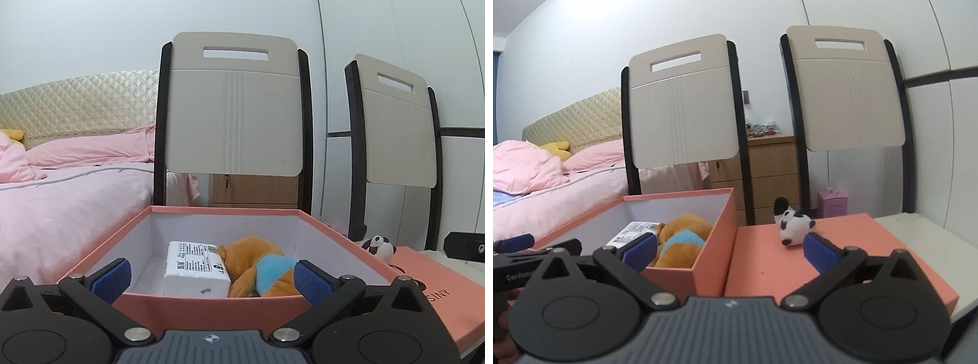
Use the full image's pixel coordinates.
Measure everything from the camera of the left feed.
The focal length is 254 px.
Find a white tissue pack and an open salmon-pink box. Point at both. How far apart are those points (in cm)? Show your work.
White tissue pack: pixel (196, 268), depth: about 33.5 cm
Open salmon-pink box: pixel (201, 307), depth: about 16.0 cm
Difference in the image plane: about 2.5 cm
Depth difference = 33.5 - 16.0 = 17.5 cm
Total distance = sqrt(difference in the image plane^2 + depth difference^2) = sqrt(2.5^2 + 17.5^2) = 17.7 cm
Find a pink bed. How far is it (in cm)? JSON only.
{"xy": [28, 210], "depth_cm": 22.7}
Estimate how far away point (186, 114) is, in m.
0.517
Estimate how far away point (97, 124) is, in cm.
121.0
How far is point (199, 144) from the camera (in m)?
0.522
